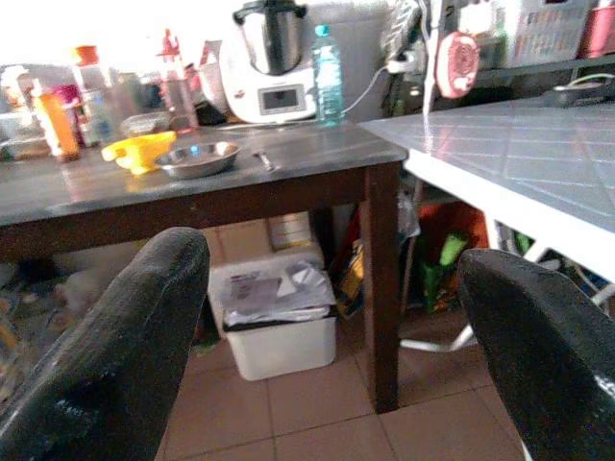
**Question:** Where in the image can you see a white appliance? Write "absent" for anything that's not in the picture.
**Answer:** [275, 90]

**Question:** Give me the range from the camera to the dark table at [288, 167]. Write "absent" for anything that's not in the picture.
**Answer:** About 26.4 inches

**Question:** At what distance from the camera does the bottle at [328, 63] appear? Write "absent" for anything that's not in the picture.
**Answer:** About 35.3 inches

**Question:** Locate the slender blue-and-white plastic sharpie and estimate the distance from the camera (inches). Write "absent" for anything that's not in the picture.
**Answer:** absent

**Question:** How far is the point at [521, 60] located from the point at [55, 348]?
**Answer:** About 48.0 inches

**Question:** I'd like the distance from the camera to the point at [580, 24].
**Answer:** About 40.3 inches

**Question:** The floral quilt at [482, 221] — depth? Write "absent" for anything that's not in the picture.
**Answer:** absent

